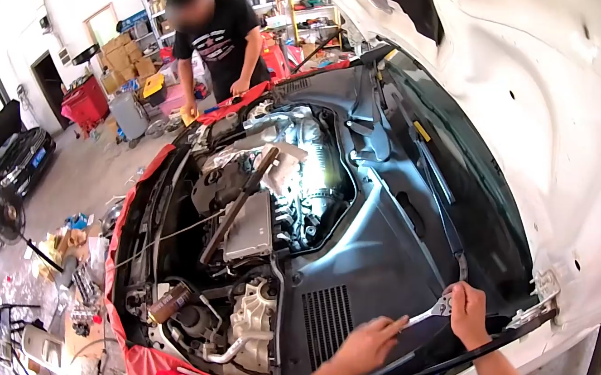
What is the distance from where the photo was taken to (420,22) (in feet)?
1.785

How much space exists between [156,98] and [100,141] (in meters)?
1.782

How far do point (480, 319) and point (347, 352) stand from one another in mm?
247

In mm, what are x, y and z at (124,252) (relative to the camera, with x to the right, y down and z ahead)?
(-801, 277, 1048)

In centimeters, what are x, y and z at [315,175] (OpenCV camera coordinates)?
(5.0, -4.0, 92.8)

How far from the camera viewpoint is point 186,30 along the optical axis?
1.399 meters

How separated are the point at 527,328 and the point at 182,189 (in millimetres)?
1482

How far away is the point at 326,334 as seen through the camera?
23.21 inches

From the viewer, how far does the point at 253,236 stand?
2.713ft

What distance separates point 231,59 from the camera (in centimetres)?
156.9

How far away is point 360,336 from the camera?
45.1cm

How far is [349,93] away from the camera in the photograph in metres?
1.226

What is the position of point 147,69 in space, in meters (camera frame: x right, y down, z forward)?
(-2.618, -2.000, 3.884)

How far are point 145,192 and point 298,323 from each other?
1.119m

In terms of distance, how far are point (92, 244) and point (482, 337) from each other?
2.884 m

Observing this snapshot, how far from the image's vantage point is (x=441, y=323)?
1.729 ft

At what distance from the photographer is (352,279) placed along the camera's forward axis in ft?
2.095

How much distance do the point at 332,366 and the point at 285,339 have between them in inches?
8.22
